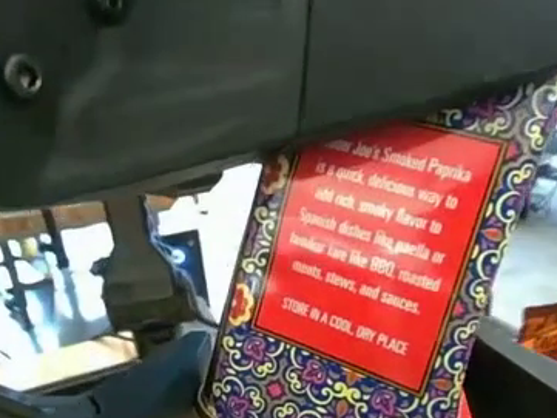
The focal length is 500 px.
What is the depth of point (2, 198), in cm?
6.7
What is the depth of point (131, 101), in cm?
6.5
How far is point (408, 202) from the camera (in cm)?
7.8
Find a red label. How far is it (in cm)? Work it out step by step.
Position in the image: (383, 205)
Endpoints: (332, 359), (408, 125)
Span in pixels = sqrt((408 - 332)^2 + (359 - 125)^2) = 246 px
Real span: about 3.9 cm
Distance from the camera = focal length * real span / span in pixels = 500 * 3.9 / 246 = 7.9 cm
